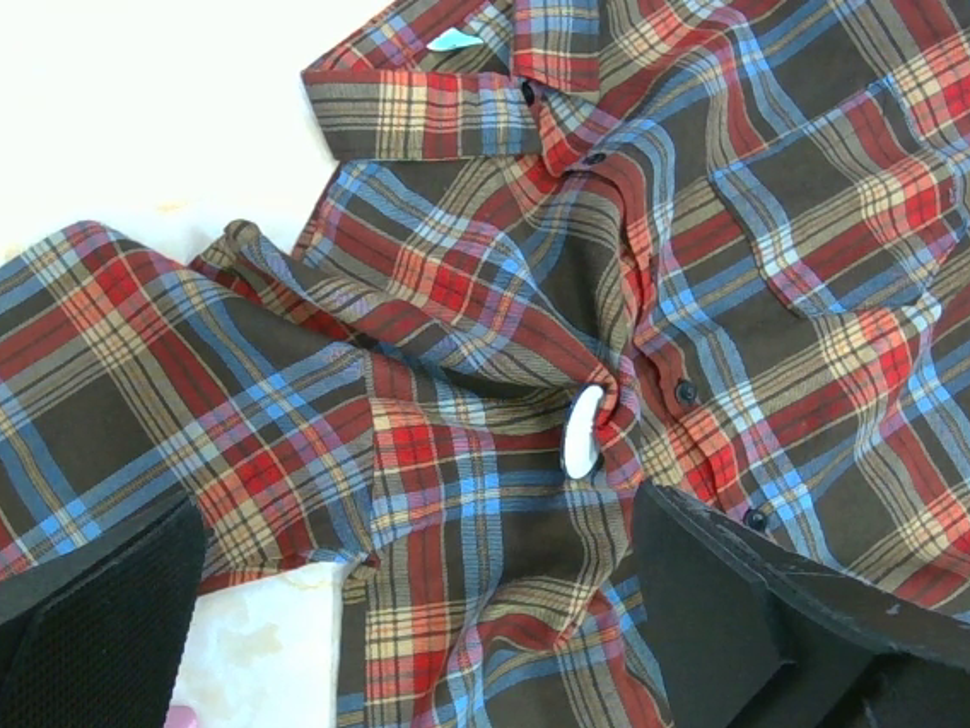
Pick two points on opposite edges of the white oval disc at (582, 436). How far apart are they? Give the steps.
Actual size ≈ 4.2 cm
Opposite edges: (578, 480), (587, 386)
Size in pixels = sqrt((587 - 578)^2 + (480 - 386)^2) = 94 px
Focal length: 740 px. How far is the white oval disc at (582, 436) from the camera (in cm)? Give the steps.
Distance from the camera = focal length * actual size / size in pixels = 740 * 4.2 / 94 = 33.1 cm
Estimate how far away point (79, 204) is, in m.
0.37
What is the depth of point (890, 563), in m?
0.40
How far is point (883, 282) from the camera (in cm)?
40.1
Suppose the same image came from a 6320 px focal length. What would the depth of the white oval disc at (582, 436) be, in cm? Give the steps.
Distance from the camera = focal length * actual size / size in pixels = 6320 * 4.2 / 94 = 282.4 cm
